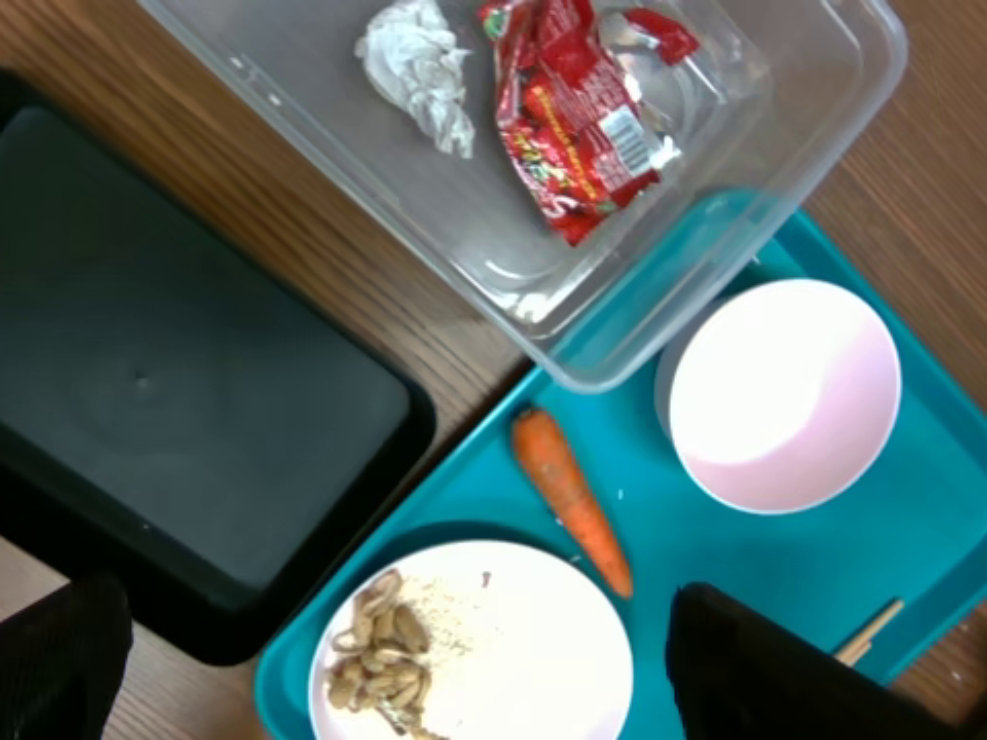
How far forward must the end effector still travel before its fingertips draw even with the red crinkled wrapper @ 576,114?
Projected onto the approach axis, the distance from the fingertips to the red crinkled wrapper @ 576,114 comes to 27.3 cm.
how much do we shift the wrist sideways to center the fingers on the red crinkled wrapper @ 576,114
The off-center distance of the red crinkled wrapper @ 576,114 from the gripper centerline is 8.5 cm to the right.
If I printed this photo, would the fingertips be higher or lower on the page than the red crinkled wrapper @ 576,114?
The fingertips are lower in the photo.
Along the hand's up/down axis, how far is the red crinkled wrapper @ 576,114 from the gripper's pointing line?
In the wrist view, the vertical jog that puts the tool tip in line with the red crinkled wrapper @ 576,114 is 4.2 cm up.
